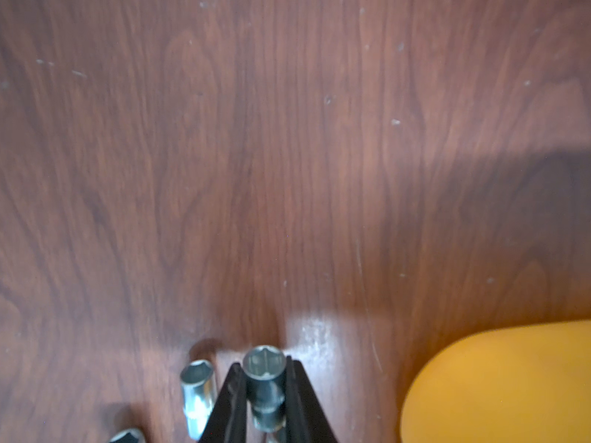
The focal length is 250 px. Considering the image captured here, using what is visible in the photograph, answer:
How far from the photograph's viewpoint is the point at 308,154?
93 mm

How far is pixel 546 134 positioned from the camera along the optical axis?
10.3cm

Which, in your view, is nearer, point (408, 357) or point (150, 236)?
point (150, 236)

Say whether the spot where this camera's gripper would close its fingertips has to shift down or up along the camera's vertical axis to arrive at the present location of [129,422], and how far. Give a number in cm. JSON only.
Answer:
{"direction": "down", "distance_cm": 3.5}

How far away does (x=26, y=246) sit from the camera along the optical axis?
8.6cm

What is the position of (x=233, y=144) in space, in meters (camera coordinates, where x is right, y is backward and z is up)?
(-0.023, -0.089, 0.026)

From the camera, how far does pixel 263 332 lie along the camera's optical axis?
0.10 metres

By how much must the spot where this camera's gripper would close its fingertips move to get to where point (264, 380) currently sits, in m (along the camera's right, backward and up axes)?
(0.000, 0.014, 0.003)

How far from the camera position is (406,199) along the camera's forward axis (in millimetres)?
101

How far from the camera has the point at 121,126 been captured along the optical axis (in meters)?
0.08

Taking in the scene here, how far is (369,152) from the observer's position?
9.6 centimetres

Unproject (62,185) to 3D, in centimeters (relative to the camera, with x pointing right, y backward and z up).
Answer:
(-8.7, -8.4, 1.3)

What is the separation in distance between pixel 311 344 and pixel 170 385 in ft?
0.21

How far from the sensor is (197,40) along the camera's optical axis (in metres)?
0.08

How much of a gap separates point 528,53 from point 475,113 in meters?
0.02

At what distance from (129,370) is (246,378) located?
0.196ft

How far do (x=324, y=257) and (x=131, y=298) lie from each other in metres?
0.08

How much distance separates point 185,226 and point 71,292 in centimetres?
5.5

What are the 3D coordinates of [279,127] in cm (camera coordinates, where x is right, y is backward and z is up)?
(-0.6, -9.0, 3.2)

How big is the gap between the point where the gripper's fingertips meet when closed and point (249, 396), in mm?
13

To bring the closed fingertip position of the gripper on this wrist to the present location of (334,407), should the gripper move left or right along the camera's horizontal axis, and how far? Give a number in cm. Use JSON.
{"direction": "right", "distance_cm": 2.8}

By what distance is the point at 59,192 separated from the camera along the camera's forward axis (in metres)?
0.08

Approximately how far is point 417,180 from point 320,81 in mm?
50

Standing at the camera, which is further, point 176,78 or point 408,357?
point 408,357
